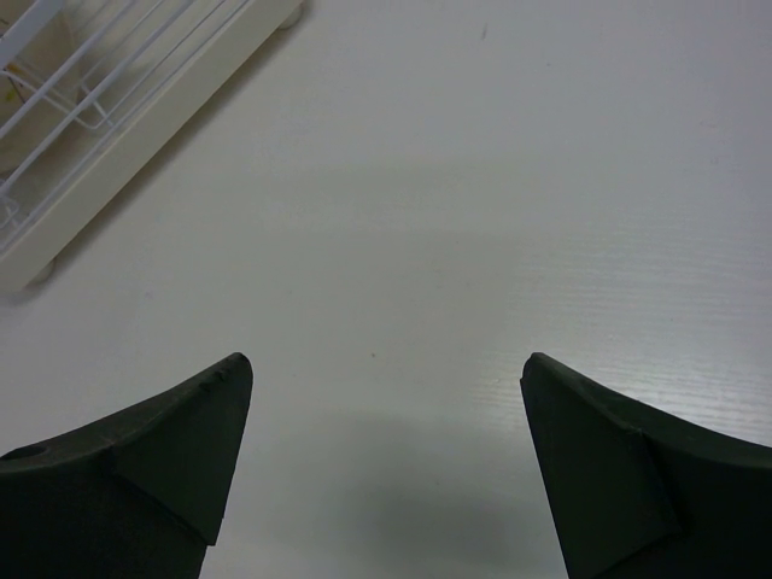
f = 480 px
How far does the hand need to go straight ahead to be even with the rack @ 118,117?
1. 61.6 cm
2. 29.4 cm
2
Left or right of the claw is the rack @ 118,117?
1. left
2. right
1
